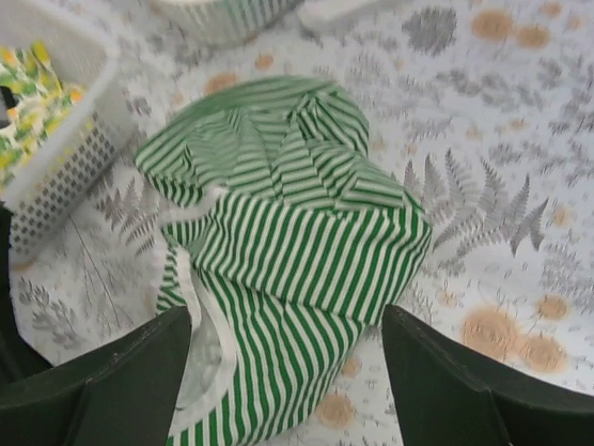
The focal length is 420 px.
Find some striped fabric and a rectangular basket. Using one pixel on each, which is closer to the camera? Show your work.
Striped fabric: at (311, 240), depth ~ 33.5 cm
Rectangular basket: at (45, 191), depth ~ 38.8 cm
Compare the depths: 33.5 < 38.8
Closer: striped fabric
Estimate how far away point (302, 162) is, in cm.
36.0
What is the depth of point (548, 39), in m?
0.410
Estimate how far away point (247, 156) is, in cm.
36.4
